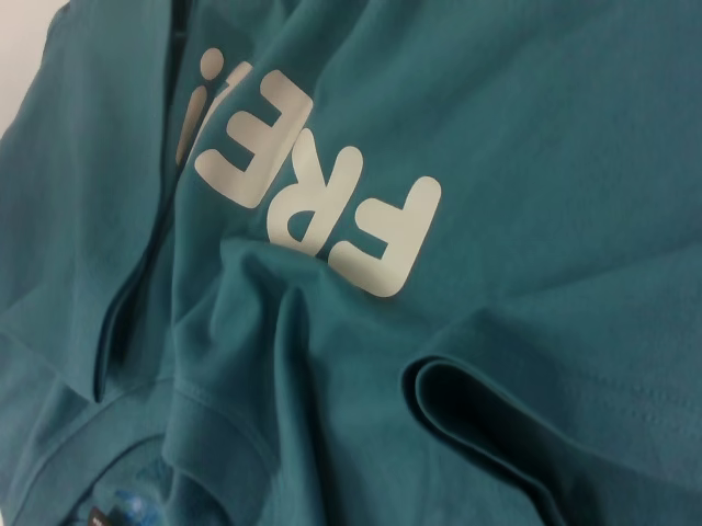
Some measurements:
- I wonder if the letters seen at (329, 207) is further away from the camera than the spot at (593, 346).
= Yes.
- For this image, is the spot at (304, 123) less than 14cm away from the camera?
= No.
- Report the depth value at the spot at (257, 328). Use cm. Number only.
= 25.2
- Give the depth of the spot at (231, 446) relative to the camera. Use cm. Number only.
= 25.0
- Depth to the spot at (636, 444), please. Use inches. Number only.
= 7.3
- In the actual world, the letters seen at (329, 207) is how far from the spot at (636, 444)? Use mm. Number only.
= 134
